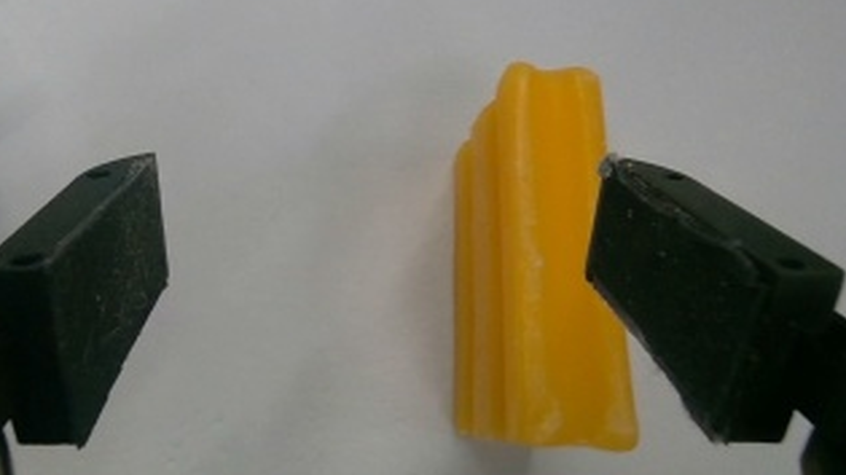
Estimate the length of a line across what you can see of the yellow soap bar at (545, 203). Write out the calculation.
Real size ≈ 10.3 cm
Opposite edges: (545, 71), (545, 444)
Apparent size = 444 - 71 = 373 px
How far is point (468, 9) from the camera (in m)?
0.263
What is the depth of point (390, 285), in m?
0.218
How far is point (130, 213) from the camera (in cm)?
9.2
